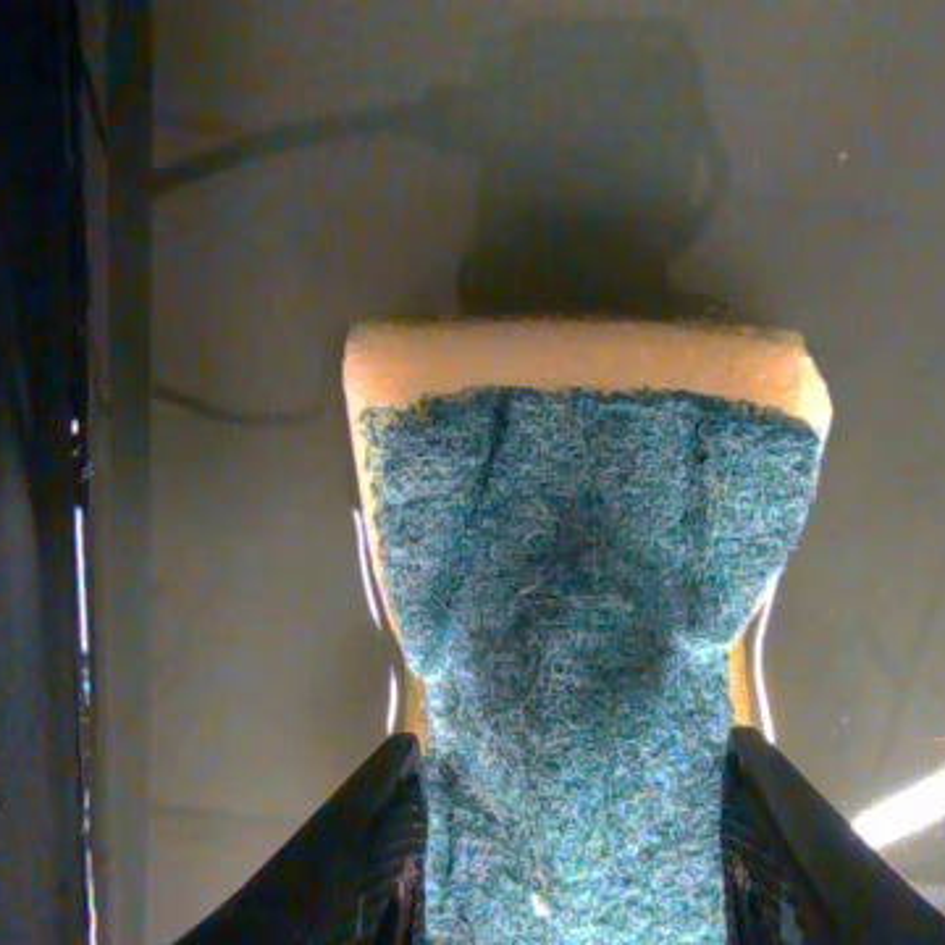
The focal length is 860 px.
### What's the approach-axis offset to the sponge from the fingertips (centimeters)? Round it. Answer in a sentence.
Looking down the gripper's axis, the fingertips are behind the sponge by 1 centimeter.

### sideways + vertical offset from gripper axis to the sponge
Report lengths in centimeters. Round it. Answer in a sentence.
Aligning the claw with the sponge in the gripper's own frame takes 0 centimeters right and 4 centimeters up.

